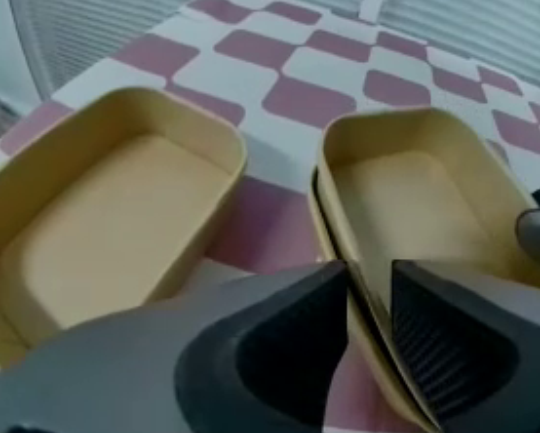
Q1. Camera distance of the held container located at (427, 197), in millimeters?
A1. 163 millimeters

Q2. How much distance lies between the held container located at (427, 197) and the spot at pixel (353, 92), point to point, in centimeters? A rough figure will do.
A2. 17 centimeters

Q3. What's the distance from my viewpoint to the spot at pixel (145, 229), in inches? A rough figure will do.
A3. 7 inches

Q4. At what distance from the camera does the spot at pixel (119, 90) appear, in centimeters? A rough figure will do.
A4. 19 centimeters

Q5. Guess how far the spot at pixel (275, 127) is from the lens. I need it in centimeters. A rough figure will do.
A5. 24 centimeters

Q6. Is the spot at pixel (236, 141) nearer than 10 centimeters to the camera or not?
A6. No

